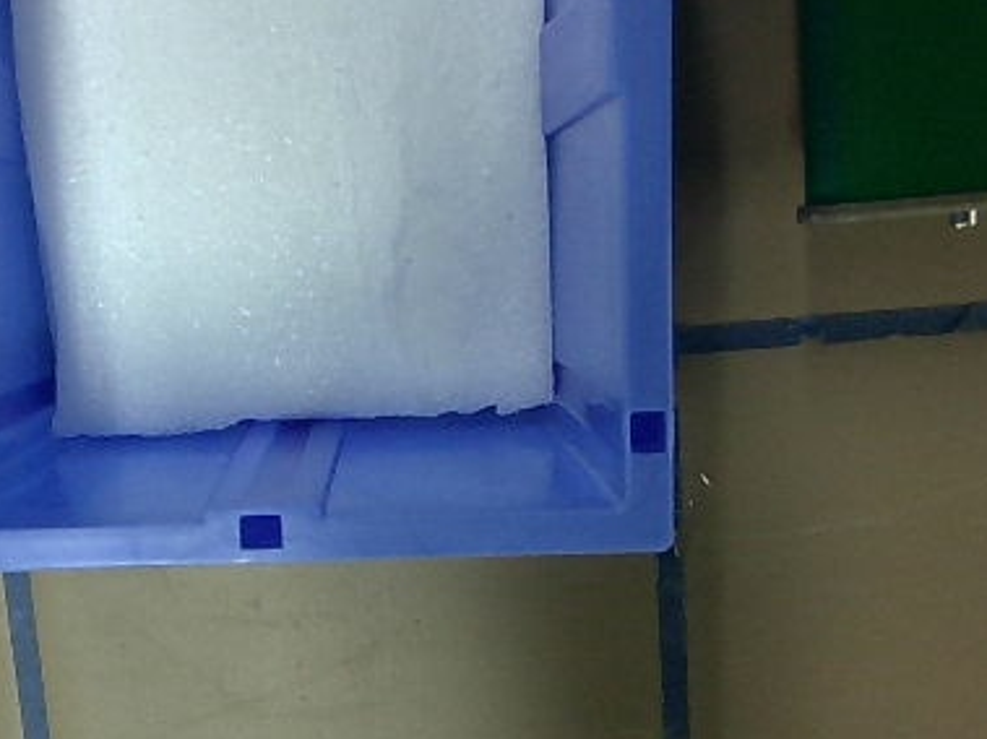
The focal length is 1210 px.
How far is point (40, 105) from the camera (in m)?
0.39
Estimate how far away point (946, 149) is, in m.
0.34
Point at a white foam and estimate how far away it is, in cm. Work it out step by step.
Location: (279, 3)
Edges: (25, 121), (538, 111)
Span in pixels = √((538 − 25)² + (121 − 111)²) = 513 px
Real span ≈ 16.3 cm
Distance from the camera = focal length × real span / span in pixels = 1210 × 16.3 / 513 = 38.4 cm
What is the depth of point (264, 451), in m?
0.37
